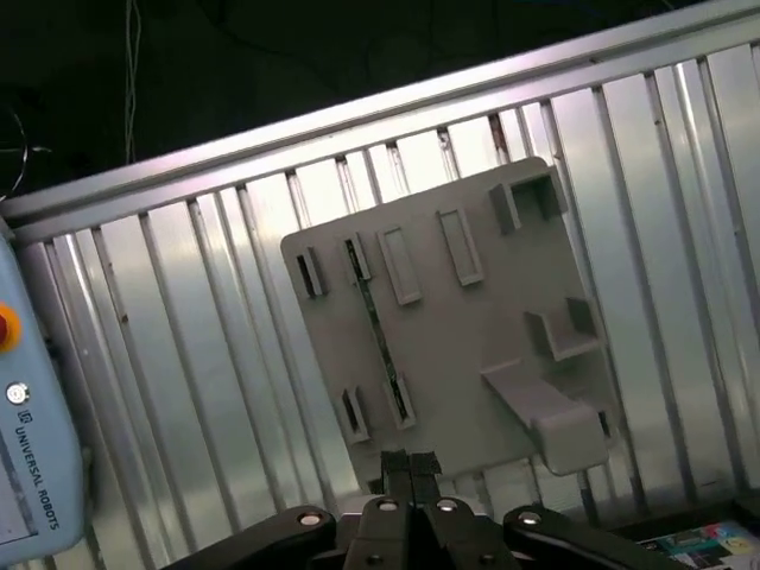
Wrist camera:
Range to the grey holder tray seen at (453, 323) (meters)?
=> 0.353 m.
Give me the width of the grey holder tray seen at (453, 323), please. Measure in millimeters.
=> 200 mm.
